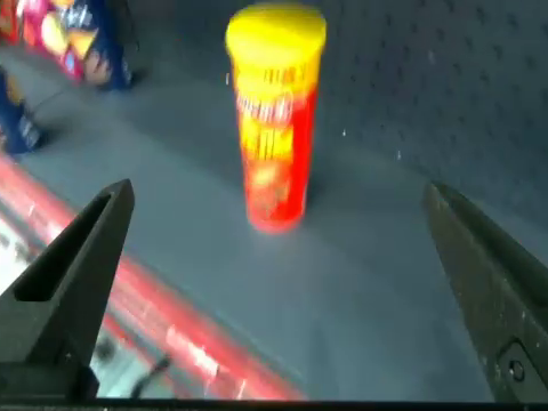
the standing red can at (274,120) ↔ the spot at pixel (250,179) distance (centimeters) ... 8.3
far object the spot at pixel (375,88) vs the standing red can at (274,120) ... spot at pixel (375,88)
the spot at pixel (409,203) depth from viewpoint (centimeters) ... 42.4
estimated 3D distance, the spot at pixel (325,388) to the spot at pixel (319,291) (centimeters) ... 8.5
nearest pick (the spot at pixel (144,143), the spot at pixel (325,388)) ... spot at pixel (325,388)
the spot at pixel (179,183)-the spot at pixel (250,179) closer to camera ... spot at pixel (250,179)
